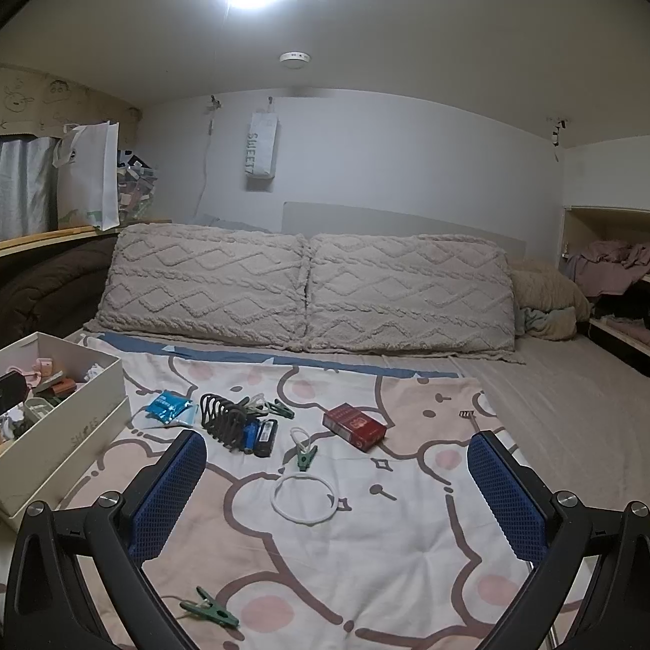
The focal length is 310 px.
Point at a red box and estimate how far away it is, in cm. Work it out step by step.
Pixel: (345, 420)
Edge pixels: (328, 410), (378, 441)
Size in pixels = √((378 - 328)² + (441 - 410)²) = 59 px
Real size ≈ 9.4 cm
Distance from the camera = focal length × real size / size in pixels = 310 × 9.4 / 59 = 49.4 cm
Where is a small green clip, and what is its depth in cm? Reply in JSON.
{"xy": [304, 459], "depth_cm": 40.7}
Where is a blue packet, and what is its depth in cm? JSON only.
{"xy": [167, 405], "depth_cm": 45.3}
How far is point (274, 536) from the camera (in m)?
0.284
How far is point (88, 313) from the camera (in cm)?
72.3
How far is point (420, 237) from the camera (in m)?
0.943
